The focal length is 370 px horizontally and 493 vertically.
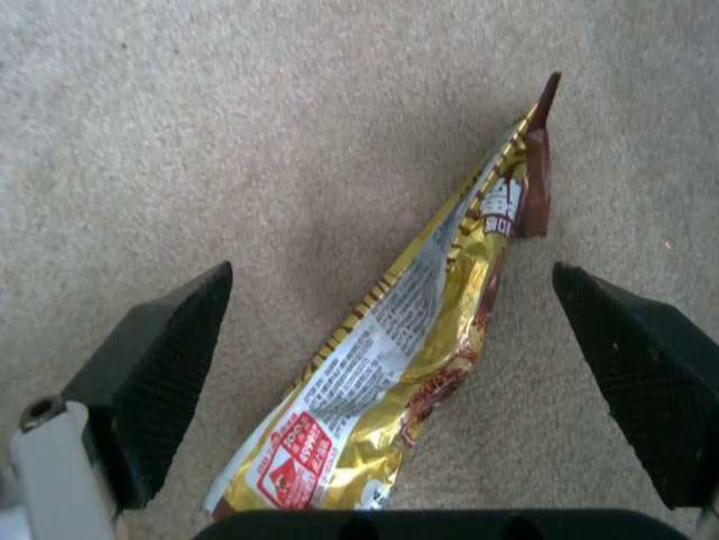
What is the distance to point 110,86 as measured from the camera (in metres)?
0.209

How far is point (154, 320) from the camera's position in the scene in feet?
0.289

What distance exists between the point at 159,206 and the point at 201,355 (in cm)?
12.9

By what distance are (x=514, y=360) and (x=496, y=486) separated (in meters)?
0.050

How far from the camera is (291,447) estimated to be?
165 mm

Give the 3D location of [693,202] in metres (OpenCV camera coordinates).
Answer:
(0.194, -0.030, 0.209)

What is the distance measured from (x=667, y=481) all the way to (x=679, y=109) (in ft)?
0.693

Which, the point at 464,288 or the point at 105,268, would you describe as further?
the point at 105,268

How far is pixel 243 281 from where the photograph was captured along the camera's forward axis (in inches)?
7.77

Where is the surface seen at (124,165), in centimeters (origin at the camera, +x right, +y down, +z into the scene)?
(-13.2, -4.5, 20.5)

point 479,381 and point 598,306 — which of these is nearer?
point 598,306

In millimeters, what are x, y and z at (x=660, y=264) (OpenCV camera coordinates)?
(171, -3, 204)

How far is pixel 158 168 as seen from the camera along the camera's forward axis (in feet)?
0.671

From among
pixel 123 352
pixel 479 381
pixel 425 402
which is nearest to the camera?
pixel 123 352

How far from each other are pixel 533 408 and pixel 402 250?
0.311ft

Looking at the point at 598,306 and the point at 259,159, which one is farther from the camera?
the point at 259,159

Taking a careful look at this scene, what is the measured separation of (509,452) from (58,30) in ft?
1.027

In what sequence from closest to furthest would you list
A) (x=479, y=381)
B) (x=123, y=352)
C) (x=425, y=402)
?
(x=123, y=352) → (x=425, y=402) → (x=479, y=381)

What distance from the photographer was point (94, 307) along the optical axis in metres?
0.198

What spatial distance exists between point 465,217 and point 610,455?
0.424ft

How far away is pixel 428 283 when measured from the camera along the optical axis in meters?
0.182

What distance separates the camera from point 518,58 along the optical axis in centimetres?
21.0

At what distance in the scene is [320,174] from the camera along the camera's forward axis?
203 mm
